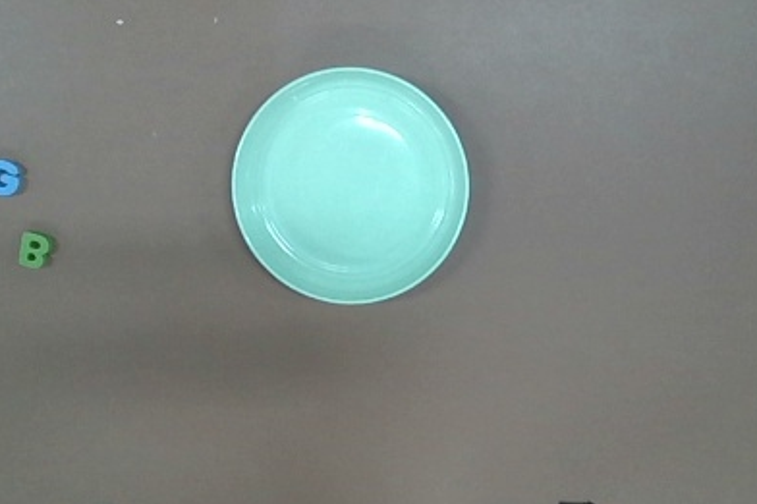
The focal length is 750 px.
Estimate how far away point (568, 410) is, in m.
0.679
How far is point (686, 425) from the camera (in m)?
0.680
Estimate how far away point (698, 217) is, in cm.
64.6
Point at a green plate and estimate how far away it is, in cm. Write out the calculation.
Pixel: (350, 170)
Opposite edges: (232, 186), (468, 186)
Size in pixels = 468 - 232 = 236 px
Real size ≈ 19.8 cm
Distance from the camera = focal length * real size / size in pixels = 750 * 19.8 / 236 = 62.9 cm
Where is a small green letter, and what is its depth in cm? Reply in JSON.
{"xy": [37, 248], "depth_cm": 66.4}
